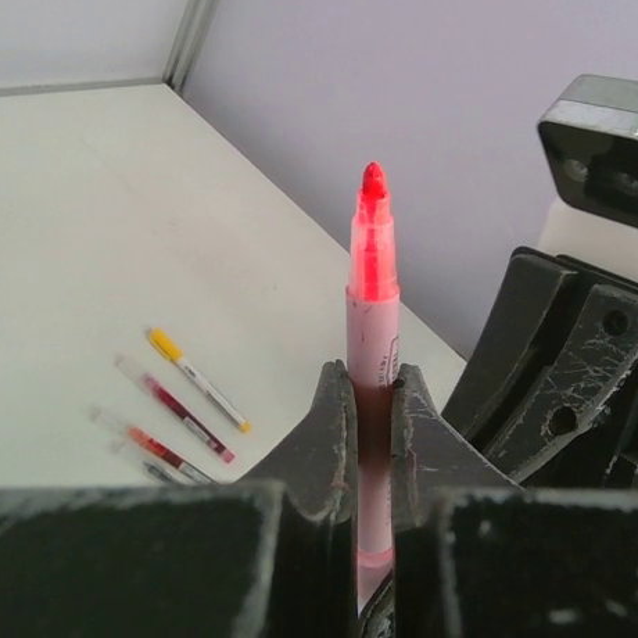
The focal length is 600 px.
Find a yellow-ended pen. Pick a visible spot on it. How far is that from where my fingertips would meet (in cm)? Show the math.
Where the fingertips would meet: pixel (379, 378), depth ≈ 14.9 cm
Yellow-ended pen: pixel (160, 340), depth ≈ 60.3 cm
Ahead = object depth - fingertip depth = 60.3 - 14.9 = 45.4 cm
Right of the fingertips ≈ -22.8 cm
Down from the fingertips ≈ 1.6 cm
Distance = √(ahead² + right² + down²) = √(45.4² + (-22.8)² + 1.6²) = 50.8 cm
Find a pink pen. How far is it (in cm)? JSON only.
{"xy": [372, 287], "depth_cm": 11.4}
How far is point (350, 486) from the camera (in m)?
0.076
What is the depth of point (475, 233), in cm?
85.4
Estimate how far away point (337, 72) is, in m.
0.861
